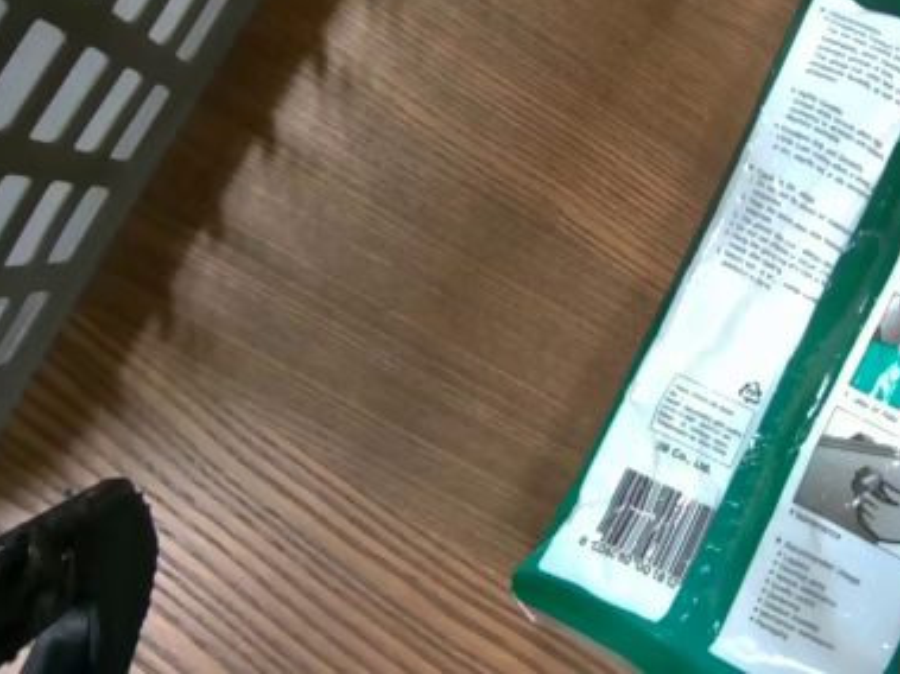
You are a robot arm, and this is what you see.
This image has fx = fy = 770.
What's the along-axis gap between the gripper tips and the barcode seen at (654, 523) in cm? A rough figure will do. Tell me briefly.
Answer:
Estimated 13 cm.
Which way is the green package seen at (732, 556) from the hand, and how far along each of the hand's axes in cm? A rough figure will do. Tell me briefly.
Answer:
6 cm right, 14 cm down and 12 cm forward in the hand's frame.
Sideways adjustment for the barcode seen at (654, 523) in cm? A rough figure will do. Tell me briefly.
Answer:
Just about 3 cm right.
